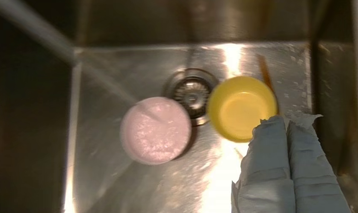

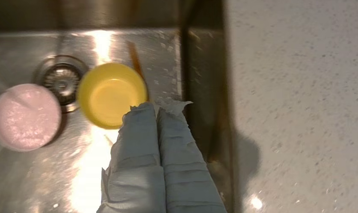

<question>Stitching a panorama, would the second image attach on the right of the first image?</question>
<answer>yes</answer>
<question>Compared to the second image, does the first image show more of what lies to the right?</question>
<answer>no</answer>
